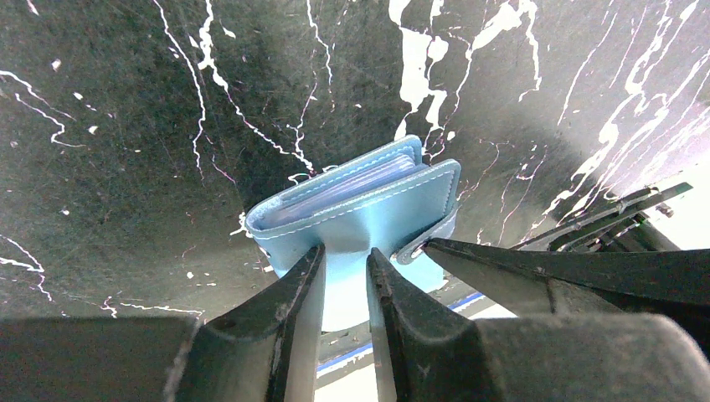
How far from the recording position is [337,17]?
0.09 m

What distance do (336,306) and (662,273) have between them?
129mm

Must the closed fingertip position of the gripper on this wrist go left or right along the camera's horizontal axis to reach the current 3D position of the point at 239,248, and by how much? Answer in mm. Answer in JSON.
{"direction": "left", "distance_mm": 42}

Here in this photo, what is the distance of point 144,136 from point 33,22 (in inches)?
1.25

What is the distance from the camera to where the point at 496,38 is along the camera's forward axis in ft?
0.40

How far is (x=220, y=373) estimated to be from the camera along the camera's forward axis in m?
0.04

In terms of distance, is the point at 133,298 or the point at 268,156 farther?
the point at 133,298

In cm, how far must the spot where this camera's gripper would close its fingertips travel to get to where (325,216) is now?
2.7

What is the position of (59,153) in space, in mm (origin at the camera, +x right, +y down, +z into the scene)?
(-72, -13, 89)

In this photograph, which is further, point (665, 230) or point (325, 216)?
point (665, 230)

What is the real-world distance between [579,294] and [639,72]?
0.13 m

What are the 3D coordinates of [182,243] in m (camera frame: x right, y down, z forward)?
(-0.059, 0.014, 0.129)

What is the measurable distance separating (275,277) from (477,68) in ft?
0.41

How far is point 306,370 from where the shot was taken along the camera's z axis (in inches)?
3.84

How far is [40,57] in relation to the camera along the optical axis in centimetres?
7.4

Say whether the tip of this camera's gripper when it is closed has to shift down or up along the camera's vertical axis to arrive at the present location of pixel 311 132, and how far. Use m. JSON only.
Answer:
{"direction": "up", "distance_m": 0.041}

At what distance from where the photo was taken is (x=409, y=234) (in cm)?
15.7

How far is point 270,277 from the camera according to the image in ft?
0.56

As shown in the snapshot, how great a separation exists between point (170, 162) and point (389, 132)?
0.07 metres

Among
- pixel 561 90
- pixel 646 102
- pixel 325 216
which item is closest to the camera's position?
pixel 325 216

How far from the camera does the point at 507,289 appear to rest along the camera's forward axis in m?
0.15

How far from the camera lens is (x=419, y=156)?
15.0 centimetres

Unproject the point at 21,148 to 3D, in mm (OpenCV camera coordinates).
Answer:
(-77, -13, 84)

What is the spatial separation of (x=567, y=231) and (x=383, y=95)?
286 mm

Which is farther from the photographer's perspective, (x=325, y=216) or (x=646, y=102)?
(x=646, y=102)

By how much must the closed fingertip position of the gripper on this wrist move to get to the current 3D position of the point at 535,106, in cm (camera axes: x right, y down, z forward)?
(8.7, -6.2, 1.3)

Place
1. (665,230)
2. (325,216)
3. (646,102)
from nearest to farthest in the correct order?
(325,216)
(646,102)
(665,230)
